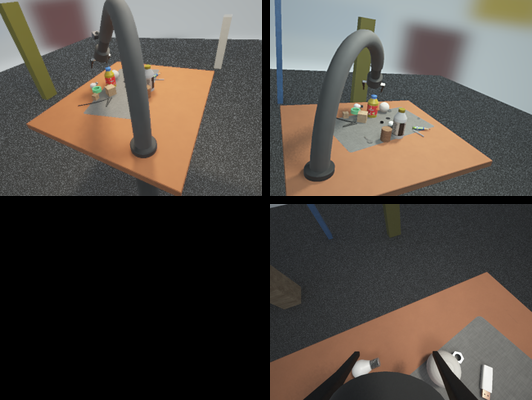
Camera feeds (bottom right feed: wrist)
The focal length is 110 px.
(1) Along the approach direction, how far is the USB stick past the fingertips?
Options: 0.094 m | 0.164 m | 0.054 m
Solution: 0.054 m
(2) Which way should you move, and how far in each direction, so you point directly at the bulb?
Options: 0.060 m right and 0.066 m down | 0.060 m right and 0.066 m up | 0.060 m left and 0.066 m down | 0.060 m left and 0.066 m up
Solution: 0.060 m left and 0.066 m down
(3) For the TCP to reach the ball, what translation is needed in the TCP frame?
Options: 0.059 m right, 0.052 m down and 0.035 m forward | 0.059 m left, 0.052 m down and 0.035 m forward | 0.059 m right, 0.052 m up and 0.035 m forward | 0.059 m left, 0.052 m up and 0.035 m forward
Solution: 0.059 m right, 0.052 m down and 0.035 m forward
